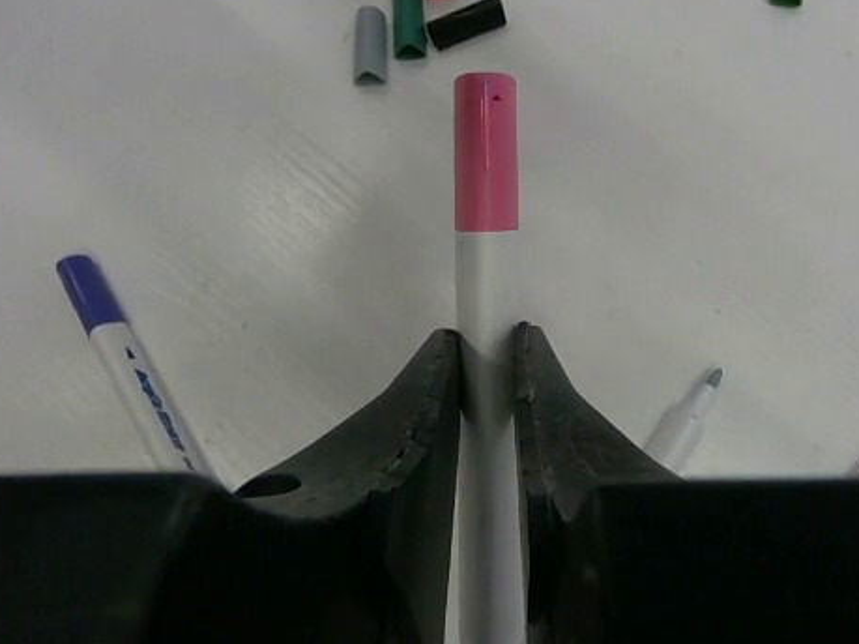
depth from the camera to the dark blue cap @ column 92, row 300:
254 millimetres
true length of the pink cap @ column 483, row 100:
30 millimetres
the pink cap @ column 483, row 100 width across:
11 millimetres
